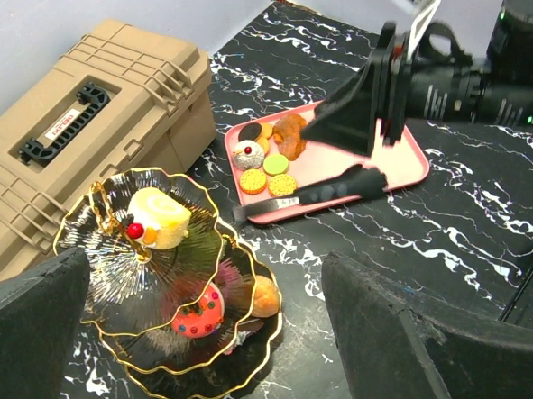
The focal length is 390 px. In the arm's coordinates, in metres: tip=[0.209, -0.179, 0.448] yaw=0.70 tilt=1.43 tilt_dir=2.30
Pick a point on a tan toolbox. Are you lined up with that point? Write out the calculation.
Tan toolbox: at (112, 116)
Going straight down, the gripper lands at: (272, 391)
Error right in the picture ≈ -0.177 m
Error up in the picture ≈ 0.324 m
Picture right, in the arm's axes = (cos(yaw), sin(yaw)) = (cos(0.70), sin(0.70)) = (0.765, 0.644)
Picture up, in the arm's axes = (-sin(yaw), cos(yaw)) = (-0.644, 0.765)
Move = error right × picture right + error up × picture up = -0.177 × (0.765, 0.644) + 0.324 × (-0.644, 0.765) = (-0.344, 0.134) m
Target = tip + move = (0.209, -0.179) + (-0.344, 0.134) = (-0.135, -0.045) m
Length of the move = √((-0.344)² + 0.134²) = 0.369 m
Lined up (within 0.02 m)? 0.369 ≥ 0.02, so no
